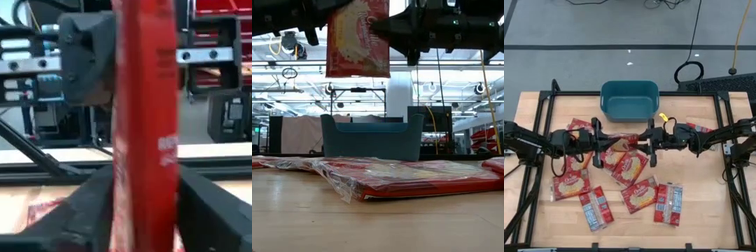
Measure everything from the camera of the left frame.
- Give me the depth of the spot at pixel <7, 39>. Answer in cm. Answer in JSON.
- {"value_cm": 19.1}
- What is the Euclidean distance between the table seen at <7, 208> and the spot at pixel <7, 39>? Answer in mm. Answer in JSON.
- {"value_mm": 375}
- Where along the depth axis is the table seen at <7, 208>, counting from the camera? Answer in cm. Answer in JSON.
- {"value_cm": 48.2}
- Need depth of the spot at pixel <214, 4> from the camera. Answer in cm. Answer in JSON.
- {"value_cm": 356.0}
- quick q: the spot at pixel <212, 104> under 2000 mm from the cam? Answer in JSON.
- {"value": false}
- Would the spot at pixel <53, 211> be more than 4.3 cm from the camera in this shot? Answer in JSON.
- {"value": true}
